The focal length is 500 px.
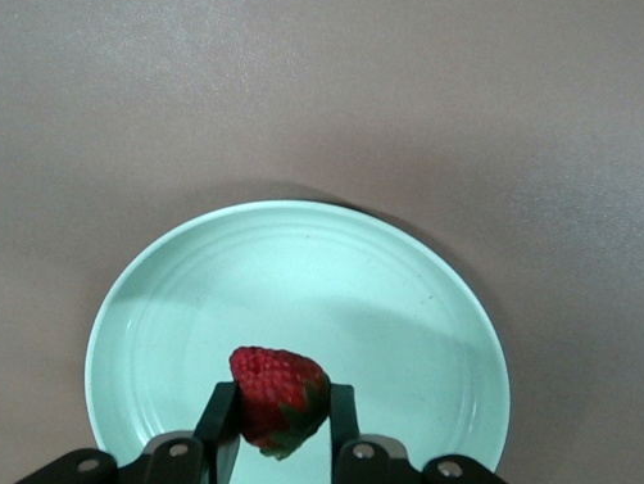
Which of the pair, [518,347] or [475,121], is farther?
[518,347]

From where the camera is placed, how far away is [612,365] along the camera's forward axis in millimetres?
246

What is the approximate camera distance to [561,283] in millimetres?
237

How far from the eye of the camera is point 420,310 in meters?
0.24

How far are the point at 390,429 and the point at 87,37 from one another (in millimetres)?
237

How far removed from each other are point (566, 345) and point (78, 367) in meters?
0.25

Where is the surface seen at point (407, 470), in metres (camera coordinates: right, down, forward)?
(0.020, 0.055, 0.119)

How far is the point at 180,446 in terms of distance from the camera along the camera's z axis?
0.386 feet

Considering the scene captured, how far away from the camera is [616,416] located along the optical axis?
0.25 m

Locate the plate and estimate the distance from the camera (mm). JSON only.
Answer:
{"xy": [157, 302], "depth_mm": 239}

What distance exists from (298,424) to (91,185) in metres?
0.16

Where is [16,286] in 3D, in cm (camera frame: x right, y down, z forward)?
(-15.9, 2.3, 25.4)

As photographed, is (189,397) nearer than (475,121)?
No

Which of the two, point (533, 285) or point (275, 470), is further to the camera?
point (275, 470)

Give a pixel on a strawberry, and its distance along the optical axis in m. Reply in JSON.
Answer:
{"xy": [277, 397], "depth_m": 0.146}

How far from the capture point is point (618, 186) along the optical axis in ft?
0.74

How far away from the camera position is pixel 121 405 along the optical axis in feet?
0.81

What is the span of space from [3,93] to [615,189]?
0.29 m

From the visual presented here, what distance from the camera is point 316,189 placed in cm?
23.2
